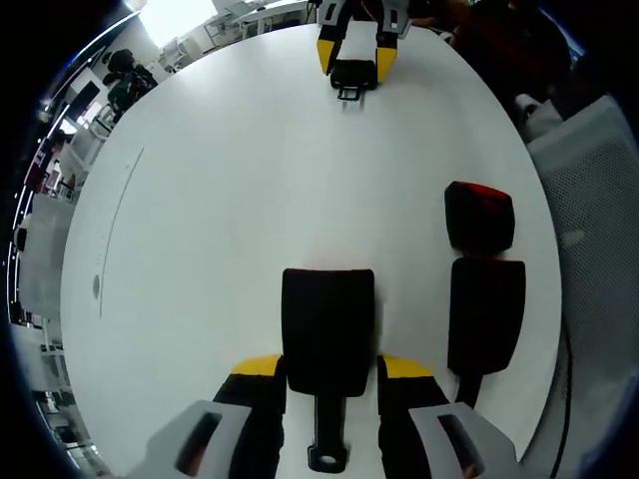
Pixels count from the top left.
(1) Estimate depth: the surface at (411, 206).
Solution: Approximately 143 millimeters.
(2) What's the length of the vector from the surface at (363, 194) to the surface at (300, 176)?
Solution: Approximately 52 millimeters.
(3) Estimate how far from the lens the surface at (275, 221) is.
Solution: Approximately 151 millimeters.
